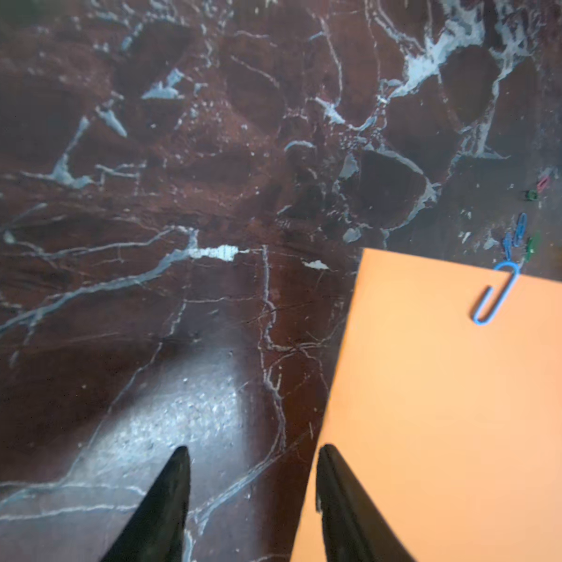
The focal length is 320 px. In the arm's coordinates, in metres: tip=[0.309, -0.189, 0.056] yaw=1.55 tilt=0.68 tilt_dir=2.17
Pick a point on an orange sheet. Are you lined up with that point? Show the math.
Orange sheet: pixel (463, 406)
Where the gripper would land, going straight down: (201, 404)
Error right in the image ≈ 0.079 m
Error up in the image ≈ 0.004 m
Image right, in the arm's axes = (cos(yaw), sin(yaw)) = (cos(1.55), sin(1.55)) = (0.021, 1.000)
Image up, in the arm's axes = (-sin(yaw), cos(yaw)) = (-1.000, 0.021)
Move = error right · image right + error up · image up = 0.079 · (0.021, 1.000) + 0.004 · (-1.000, 0.021) = (-0.002, 0.079) m
New position = tip + move = (0.309, -0.189) + (-0.002, 0.079) = (0.307, -0.110) m
Length of the move = √((-0.002)² + 0.079²) = 0.079 m
Lined up (within 0.02 m)? 0.079 ≥ 0.02, so no
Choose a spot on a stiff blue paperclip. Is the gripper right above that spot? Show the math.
Stiff blue paperclip: pixel (522, 217)
Where the gripper would land, going straight down: (201, 404)
Error right in the image ≈ 0.299 m
Error up in the image ≈ 0.083 m
Image right, in the arm's axes = (cos(yaw), sin(yaw)) = (cos(1.55), sin(1.55)) = (0.021, 1.000)
Image up, in the arm's axes = (-sin(yaw), cos(yaw)) = (-1.000, 0.021)
Move = error right · image right + error up · image up = 0.299 · (0.021, 1.000) + 0.083 · (-1.000, 0.021) = (-0.077, 0.301) m
New position = tip + move = (0.309, -0.189) + (-0.077, 0.301) = (0.232, 0.112) m
Length of the move = √((-0.077)² + 0.301²) = 0.311 m
Lined up (within 0.02 m)? 0.311 ≥ 0.02, so no
